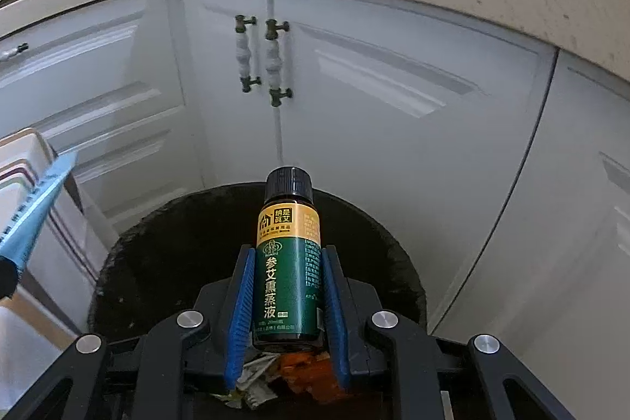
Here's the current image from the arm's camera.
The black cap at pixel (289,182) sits 13.1 centimeters from the camera.
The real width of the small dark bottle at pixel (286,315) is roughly 2.2 centimeters.
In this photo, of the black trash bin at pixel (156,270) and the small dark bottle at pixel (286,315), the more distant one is the black trash bin.
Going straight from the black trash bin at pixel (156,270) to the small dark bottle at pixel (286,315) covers 26.1 centimeters.
